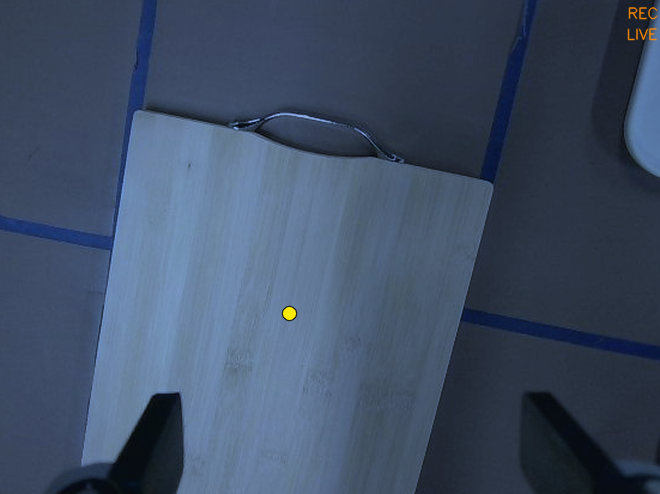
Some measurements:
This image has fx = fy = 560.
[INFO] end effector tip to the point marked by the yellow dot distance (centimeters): 22
